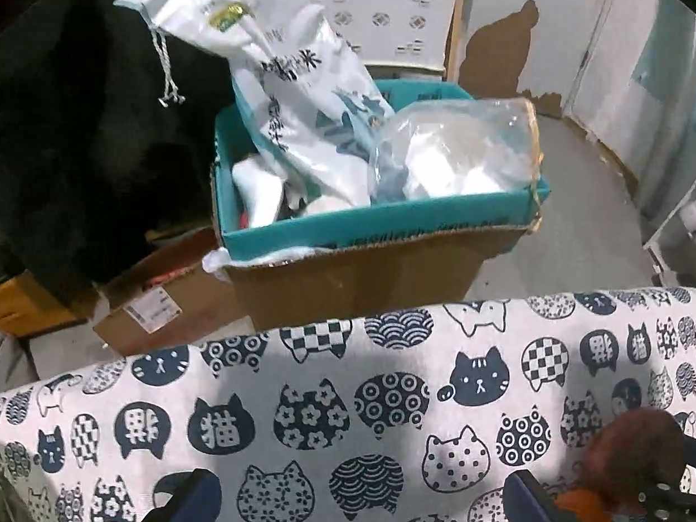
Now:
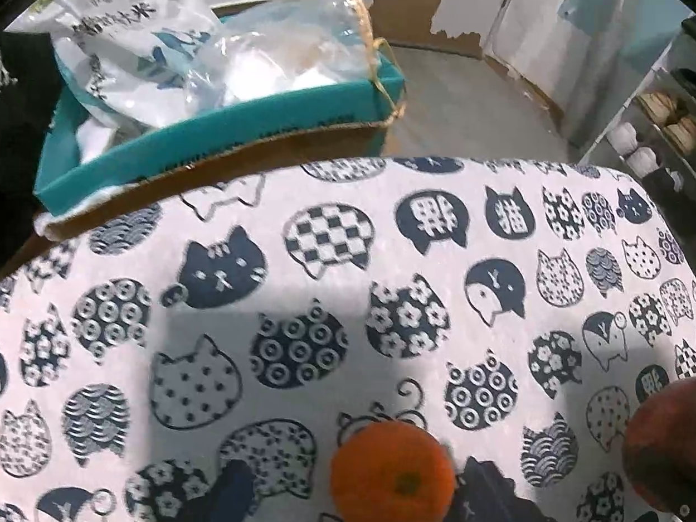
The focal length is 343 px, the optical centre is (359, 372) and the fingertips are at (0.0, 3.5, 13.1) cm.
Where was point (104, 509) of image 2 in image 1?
out of view
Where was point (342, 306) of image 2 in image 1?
[549, 412]
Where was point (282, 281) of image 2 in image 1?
[517, 391]
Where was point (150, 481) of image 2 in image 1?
out of view
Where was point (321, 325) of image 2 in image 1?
[537, 424]
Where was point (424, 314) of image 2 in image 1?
[590, 419]
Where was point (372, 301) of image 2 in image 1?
[565, 409]
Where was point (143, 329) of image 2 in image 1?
[421, 416]
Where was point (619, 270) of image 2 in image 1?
[695, 378]
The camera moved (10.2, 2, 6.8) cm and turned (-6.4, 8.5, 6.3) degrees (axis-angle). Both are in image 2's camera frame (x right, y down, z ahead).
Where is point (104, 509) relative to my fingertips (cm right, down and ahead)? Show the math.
Match in image 1: out of view, so can't triangulate
Estimated depth ~ 11.1 cm
Right of the camera ~ -11.3 cm
Down from the camera ~ 6.0 cm
Offset = (right, down, depth) - fingertips = (-11.3, 6.0, 11.1) - (0.0, 3.5, 13.1) = (-11.3, 2.5, -2.0) cm
Would closing now pinch that exact spot? no
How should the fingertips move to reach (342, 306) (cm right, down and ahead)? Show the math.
Match in image 1: (549, 412)
Lens distortion: too large to triangulate
Estimated depth ~ 14.9 cm
Right of the camera = (x - centre x) * depth / focal length = (342 - 359) * 14.9 / 343 = -0.7 cm
Down from the camera = (y - centre y) * depth / focal length = (306 - 372) * 14.9 / 343 = -2.9 cm
Offset = (right, down, depth) - fingertips = (-0.7, -2.9, 14.9) - (0.0, 3.5, 13.1) = (-0.7, -6.4, 1.8) cm
Would closing now pinch that exact spot? no
